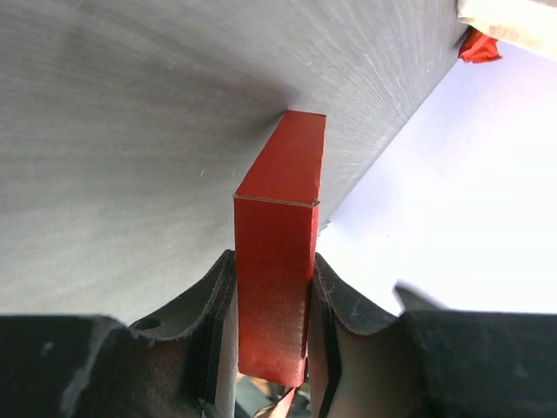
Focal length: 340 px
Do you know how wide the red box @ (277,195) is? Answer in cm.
Approx. 2.5 centimetres
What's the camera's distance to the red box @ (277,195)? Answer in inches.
Approx. 4.1 inches
